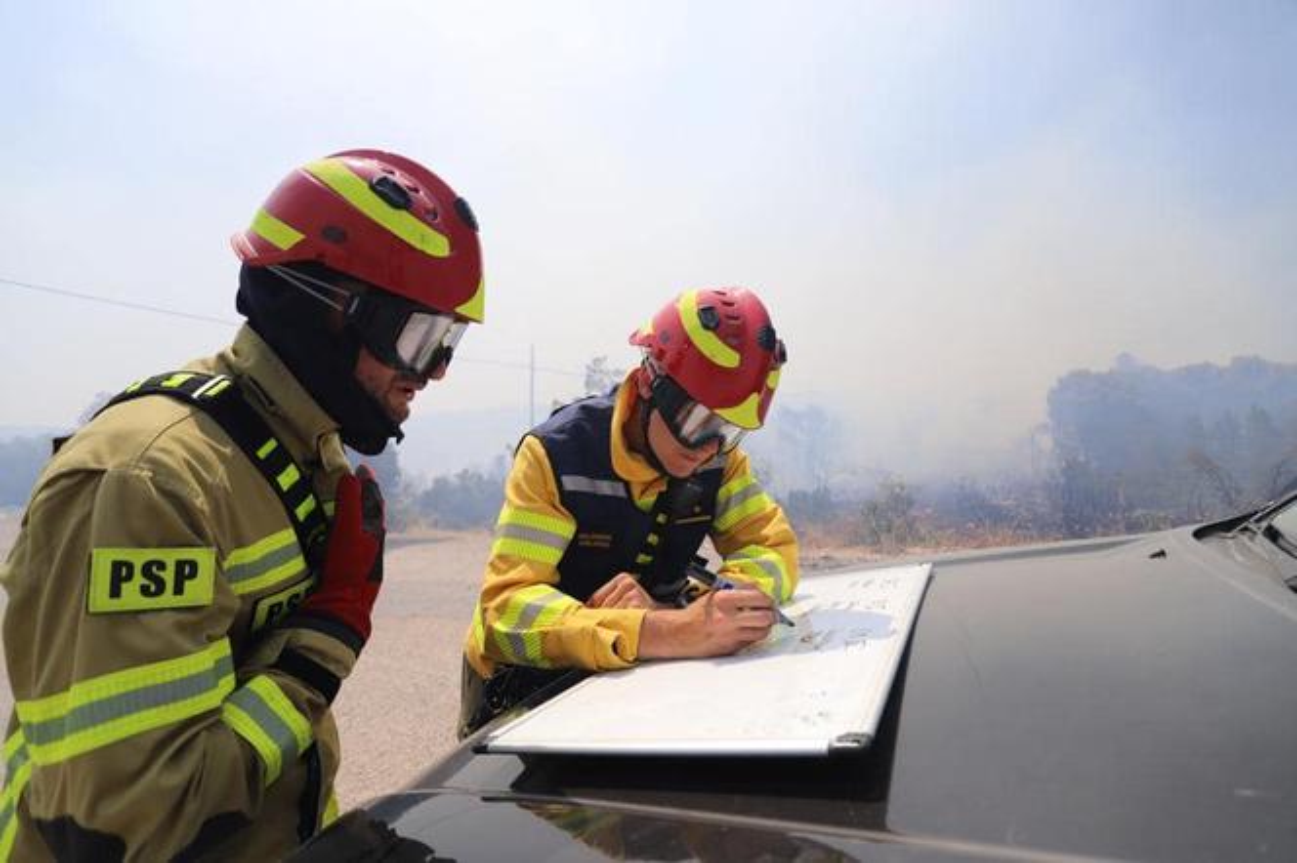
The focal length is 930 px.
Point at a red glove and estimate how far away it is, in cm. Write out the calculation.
Position in the image: (352, 557)
Opposite edges: (340, 623), (366, 465)
Size in pixels = sqrt((366 - 340)^2 + (623 - 465)^2) = 160 px
Physical size ≈ 18.3 cm
Distance from the camera = focal length * physical size / size in pixels = 930 * 18.3 / 160 = 106.4 cm
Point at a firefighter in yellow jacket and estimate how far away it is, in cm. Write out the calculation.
Position in the image: (639, 514)
Opposite edges: (467, 733), (768, 315)
Size in pixels = sqrt((768 - 467)^2 + (733 - 315)^2) = 515 px
Physical size ≈ 84.7 cm
Distance from the camera = focal length * physical size / size in pixels = 930 * 84.7 / 515 = 153.0 cm
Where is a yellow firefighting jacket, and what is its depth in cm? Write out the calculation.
Position in the image: (551, 530)
Opposite edges: (473, 612), (774, 502)
Size in pixels = sqrt((774 - 473)^2 + (612 - 502)^2) = 320 px
Physical size ≈ 48.3 cm
Distance from the camera = focal length * physical size / size in pixels = 930 * 48.3 / 320 = 140.4 cm
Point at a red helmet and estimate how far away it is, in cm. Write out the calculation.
Position in the image: (374, 229)
Opposite edges: (266, 200), (481, 258)
Size in pixels = sqrt((481 - 266)^2 + (258 - 200)^2) = 223 px
Physical size ≈ 26.7 cm
Distance from the camera = focal length * physical size / size in pixels = 930 * 26.7 / 223 = 111.3 cm
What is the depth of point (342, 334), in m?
1.085
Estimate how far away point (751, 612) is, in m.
1.163
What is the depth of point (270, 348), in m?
1.060
